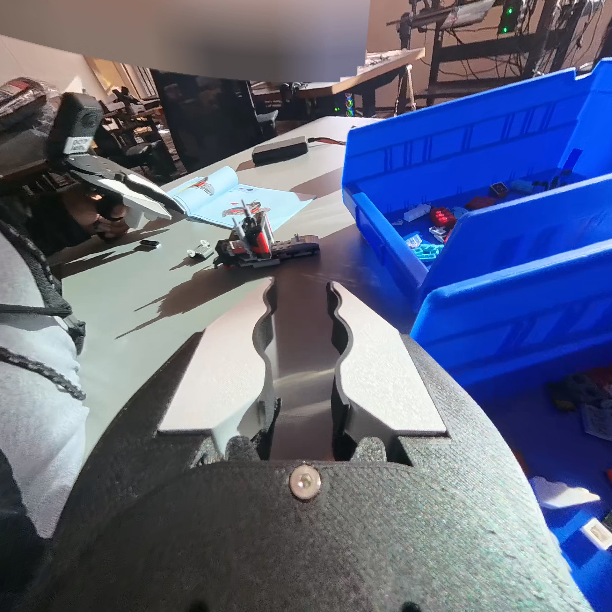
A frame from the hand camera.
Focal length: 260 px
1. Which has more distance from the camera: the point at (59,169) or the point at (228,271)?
the point at (59,169)
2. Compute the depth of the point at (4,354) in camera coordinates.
17.7 centimeters
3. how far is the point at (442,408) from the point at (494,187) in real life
35.6 centimeters
